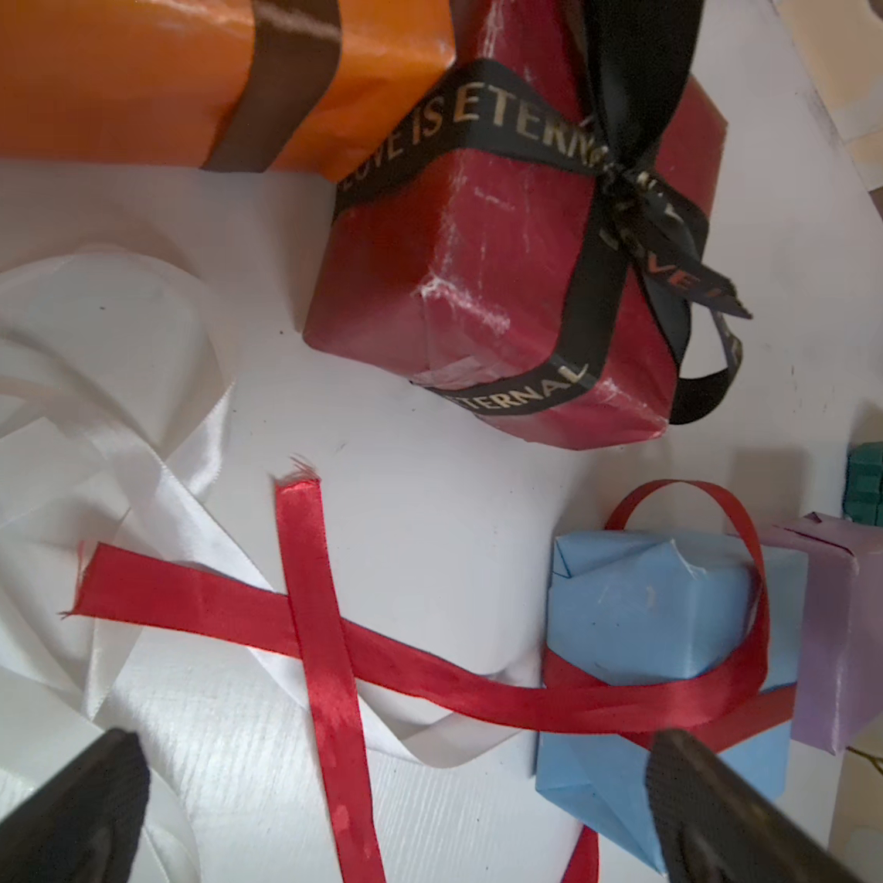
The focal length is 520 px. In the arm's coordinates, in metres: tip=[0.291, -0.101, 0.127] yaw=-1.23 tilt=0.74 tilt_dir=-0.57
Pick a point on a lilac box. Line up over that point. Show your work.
Lilac box: pixel (854, 625)
Going straight down, the gripper lands at: (215, 601)
Offset right in the picture ≈ 0.389 m
Offset up in the picture ≈ -0.061 m
Picture right, in the arm's axes = (cos(yaw), sin(yaw)) = (cos(-1.23), sin(-1.23)) = (0.334, -0.942)
Picture up, in the arm's axes = (-sin(yaw), cos(yaw)) = (0.942, 0.334)
Move = offset right · picture right + offset up · picture up = 0.389 · (0.334, -0.942) + (-0.061) · (0.942, 0.334) = (0.072, -0.387) m
Goal = tip + move = (0.291, -0.101) + (0.072, -0.387) = (0.363, -0.488) m
Distance to move = √(0.072² + (-0.387)²) = 0.394 m
Already lined up (within 0.02 m)? 0.394 ≥ 0.02, so no
